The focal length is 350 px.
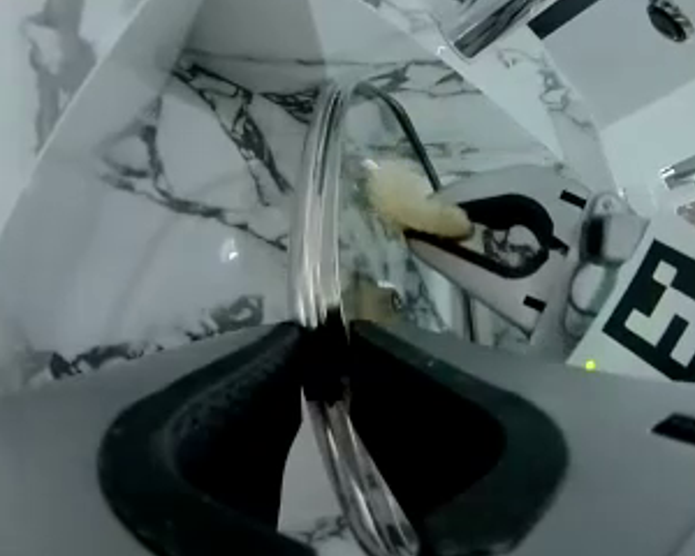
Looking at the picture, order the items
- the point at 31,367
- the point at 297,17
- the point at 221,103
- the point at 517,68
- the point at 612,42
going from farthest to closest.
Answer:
the point at 612,42 → the point at 517,68 → the point at 221,103 → the point at 297,17 → the point at 31,367

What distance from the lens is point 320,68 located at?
0.24 metres

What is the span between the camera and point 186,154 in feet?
0.74

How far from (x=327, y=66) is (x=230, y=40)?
81 mm

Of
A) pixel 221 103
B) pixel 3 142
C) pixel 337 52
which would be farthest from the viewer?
pixel 221 103

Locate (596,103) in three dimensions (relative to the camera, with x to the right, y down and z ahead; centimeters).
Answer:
(39.6, -23.8, 43.6)

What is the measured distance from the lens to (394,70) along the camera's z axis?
0.24 meters

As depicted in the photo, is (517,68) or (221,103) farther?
(517,68)

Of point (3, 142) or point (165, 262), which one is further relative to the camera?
point (165, 262)

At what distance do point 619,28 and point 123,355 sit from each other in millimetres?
752

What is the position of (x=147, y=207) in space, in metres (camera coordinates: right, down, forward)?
(-0.131, -0.040, 0.206)

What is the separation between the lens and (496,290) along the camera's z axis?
0.712 feet

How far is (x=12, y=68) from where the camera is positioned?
0.04 m

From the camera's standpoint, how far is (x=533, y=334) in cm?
20.6

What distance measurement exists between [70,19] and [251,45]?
8.38 inches

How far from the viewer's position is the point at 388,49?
21.6 cm

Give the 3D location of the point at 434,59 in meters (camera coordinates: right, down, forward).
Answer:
(0.069, -0.158, 0.221)

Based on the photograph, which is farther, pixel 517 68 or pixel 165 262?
pixel 517 68

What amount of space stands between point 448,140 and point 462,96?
6.4 cm

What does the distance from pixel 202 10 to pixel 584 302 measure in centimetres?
31.0

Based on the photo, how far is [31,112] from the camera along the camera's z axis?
0.141 feet

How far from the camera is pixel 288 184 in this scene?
0.28 metres

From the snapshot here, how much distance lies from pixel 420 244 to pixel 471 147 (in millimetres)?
157
